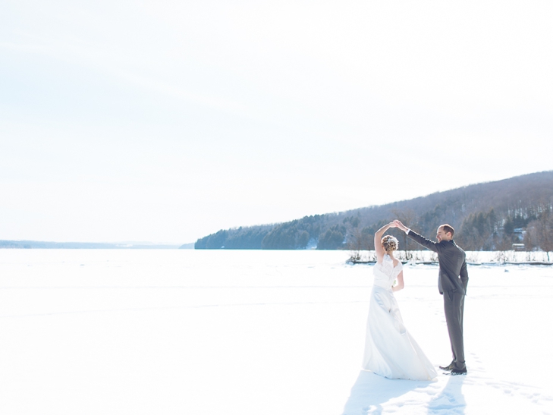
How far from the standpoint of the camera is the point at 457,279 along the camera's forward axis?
5282 millimetres

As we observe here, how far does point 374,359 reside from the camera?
215 inches

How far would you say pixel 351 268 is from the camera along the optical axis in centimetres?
3168

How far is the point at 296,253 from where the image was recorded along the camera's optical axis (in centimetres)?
7208

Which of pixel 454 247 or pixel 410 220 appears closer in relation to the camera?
pixel 454 247

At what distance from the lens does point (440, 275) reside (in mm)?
5411

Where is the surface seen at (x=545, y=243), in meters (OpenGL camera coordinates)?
(24.20, -3.29, -37.09)

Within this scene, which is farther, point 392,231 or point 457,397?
point 392,231

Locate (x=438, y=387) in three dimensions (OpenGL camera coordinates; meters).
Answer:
(1.88, -2.09, -4.77)

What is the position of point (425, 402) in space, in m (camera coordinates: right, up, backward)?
(1.56, -2.03, -4.29)

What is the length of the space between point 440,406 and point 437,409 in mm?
96

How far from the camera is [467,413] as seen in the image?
13.1 ft

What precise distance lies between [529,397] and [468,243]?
4272 cm

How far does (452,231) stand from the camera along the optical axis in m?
5.20

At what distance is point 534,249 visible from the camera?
5150cm

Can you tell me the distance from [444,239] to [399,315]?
1148 millimetres

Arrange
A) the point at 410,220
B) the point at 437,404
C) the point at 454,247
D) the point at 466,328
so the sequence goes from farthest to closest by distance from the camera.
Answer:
1. the point at 410,220
2. the point at 466,328
3. the point at 454,247
4. the point at 437,404

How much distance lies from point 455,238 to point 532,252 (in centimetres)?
950

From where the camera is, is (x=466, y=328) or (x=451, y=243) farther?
(x=466, y=328)

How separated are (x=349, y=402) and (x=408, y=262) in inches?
1361

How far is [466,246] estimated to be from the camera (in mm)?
42702

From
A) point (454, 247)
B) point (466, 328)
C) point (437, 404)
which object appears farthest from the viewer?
point (466, 328)

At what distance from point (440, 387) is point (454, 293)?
1.16 metres
